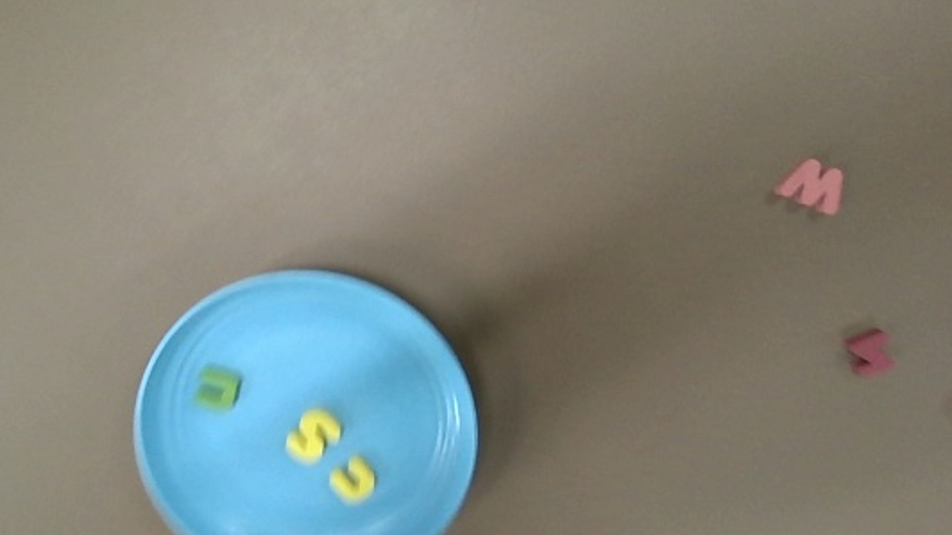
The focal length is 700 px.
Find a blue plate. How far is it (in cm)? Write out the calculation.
Location: (306, 410)
Edges: (135, 432), (476, 432)
Size in pixels = 476 - 135 = 341 px
Physical size ≈ 19.7 cm
Depth = focal length * physical size / size in pixels = 700 * 19.7 / 341 = 40.4 cm
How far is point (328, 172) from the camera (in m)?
0.386
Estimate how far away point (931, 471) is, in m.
0.436
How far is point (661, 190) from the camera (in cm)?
39.0
